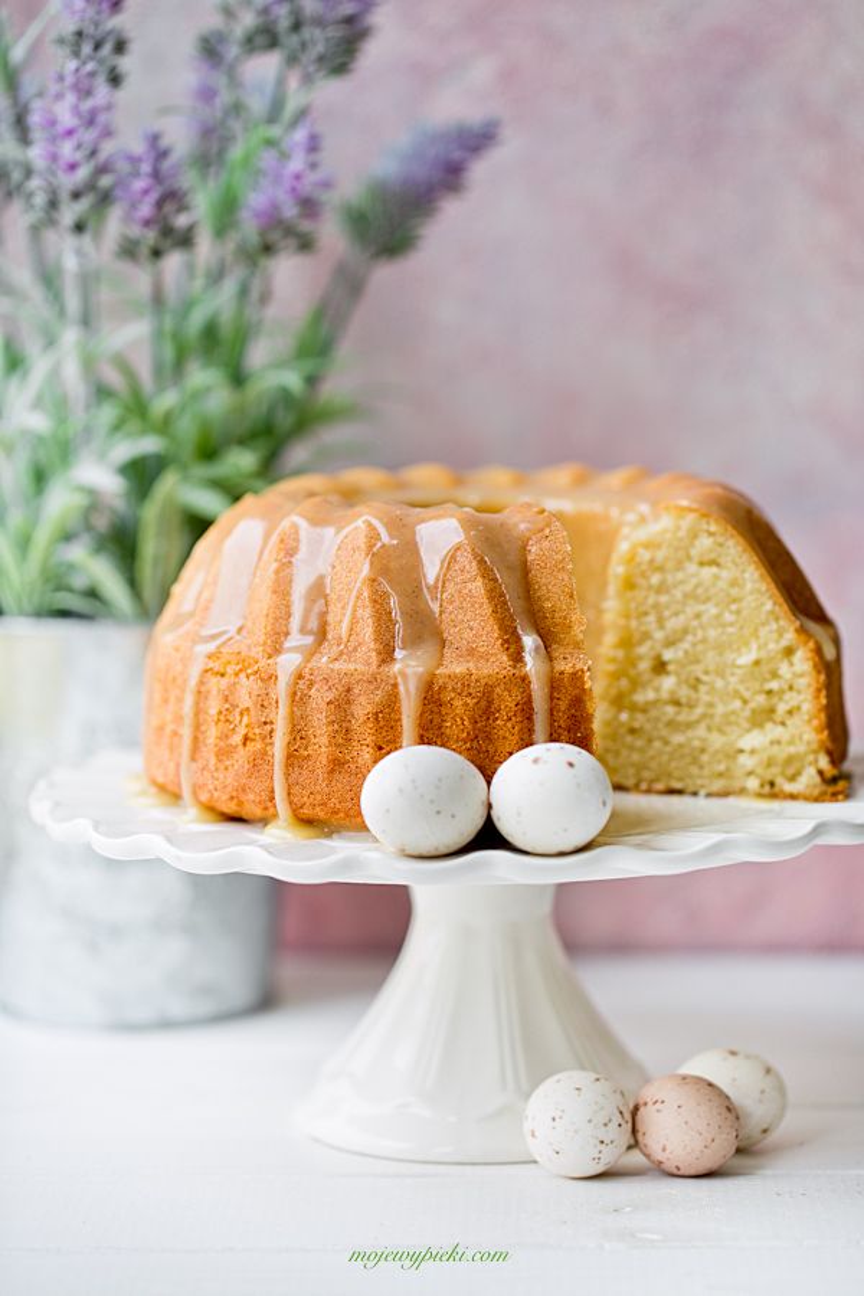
Looking at the white speckled egg at x=424, y=801, how wide is it, in inches? Answer: 1.2
depth from camera for the white speckled egg at x=424, y=801
In inches, please. Answer: 29.3
Grasp planning: width of the cake stand pedestal base at x=465, y=1034, in inches? Answer: 3.7
Please determine how far apart the white speckled egg at x=424, y=801 and the bundt cake at x=491, y=638 are. In inches, please. Answer: 2.9
Can u tell how long the bundt cake at x=491, y=638 is
In inches, please. Answer: 8.3
